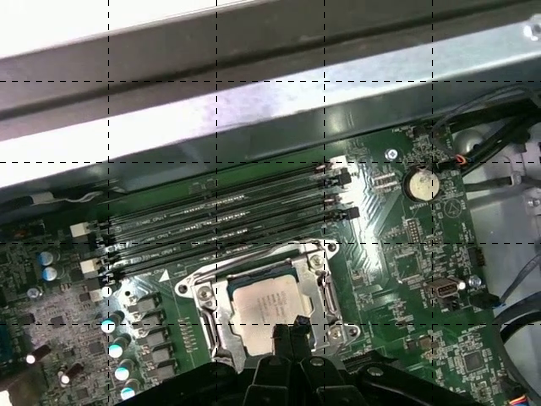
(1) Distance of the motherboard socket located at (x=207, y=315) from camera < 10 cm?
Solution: No
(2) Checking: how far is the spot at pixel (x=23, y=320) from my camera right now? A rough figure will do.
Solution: About 19 cm
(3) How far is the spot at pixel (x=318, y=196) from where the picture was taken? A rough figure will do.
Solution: About 21 cm
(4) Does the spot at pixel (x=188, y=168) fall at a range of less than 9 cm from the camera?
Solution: No
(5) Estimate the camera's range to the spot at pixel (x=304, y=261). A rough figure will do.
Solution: About 20 cm
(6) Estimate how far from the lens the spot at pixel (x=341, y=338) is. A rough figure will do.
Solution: About 21 cm
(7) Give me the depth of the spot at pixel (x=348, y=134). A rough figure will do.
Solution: About 21 cm
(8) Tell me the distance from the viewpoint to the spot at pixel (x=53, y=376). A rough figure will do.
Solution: About 20 cm
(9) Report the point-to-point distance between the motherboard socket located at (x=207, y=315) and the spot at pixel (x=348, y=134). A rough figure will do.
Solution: About 14 cm
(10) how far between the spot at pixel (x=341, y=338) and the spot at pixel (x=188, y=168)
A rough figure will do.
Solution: About 14 cm
